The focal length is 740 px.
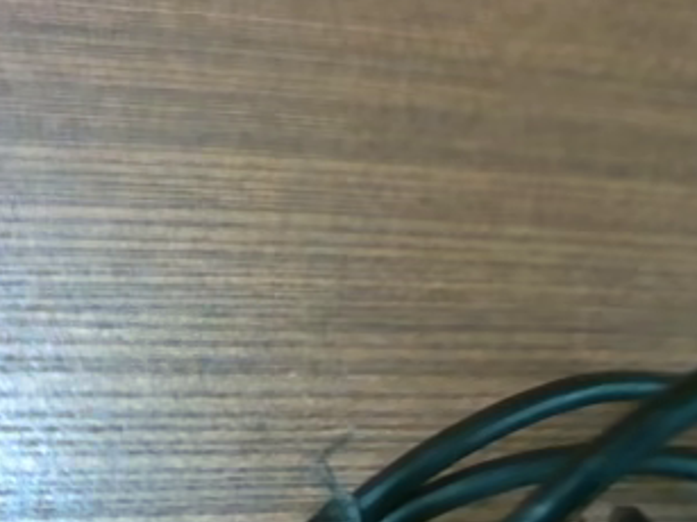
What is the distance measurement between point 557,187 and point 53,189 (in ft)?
0.35

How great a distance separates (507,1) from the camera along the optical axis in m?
0.18

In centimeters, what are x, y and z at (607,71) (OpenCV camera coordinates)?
(6.3, -4.7, 17.3)

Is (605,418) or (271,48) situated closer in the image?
(605,418)

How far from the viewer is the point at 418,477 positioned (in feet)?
0.47

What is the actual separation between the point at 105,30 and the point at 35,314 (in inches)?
2.55

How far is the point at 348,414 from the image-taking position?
0.487ft

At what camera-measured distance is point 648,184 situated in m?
0.16

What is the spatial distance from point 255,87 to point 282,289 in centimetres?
4.7

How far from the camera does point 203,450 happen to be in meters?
0.15

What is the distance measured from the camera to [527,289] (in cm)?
15.6

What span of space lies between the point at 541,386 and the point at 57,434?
93mm

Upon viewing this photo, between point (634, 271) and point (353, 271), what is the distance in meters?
0.06

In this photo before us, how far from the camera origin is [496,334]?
0.502 ft

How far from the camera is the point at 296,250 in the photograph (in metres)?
0.16

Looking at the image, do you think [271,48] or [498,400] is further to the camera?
[271,48]

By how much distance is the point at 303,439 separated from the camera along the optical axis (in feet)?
0.48

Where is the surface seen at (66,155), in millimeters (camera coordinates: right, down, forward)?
(-57, -22, 167)

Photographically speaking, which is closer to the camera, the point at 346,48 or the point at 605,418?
the point at 605,418

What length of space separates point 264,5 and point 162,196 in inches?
2.04

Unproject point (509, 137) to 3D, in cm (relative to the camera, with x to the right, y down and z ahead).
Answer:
(3.7, -2.9, 16.8)
